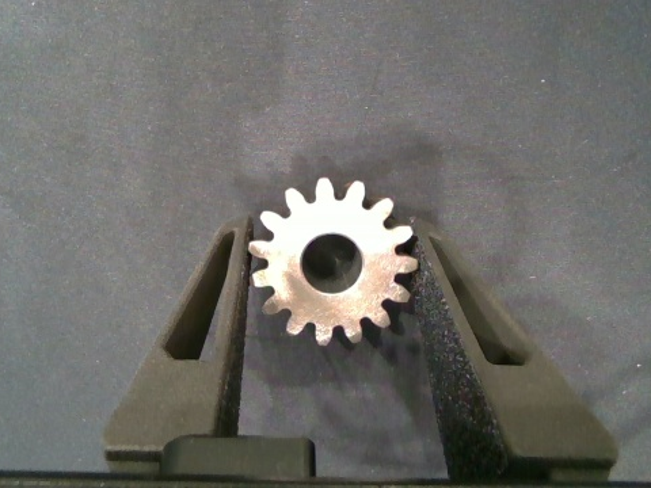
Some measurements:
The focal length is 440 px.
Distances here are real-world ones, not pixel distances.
Calculate the distance from point (63, 259) to point (246, 355).
0.065 meters

What's the distance from my viewpoint to point (497, 224)?
0.138 meters

Let me know the depth of point (63, 259).
0.132 meters

What depth would a depth sensor at the camera report for point (296, 378)?
0.141 meters

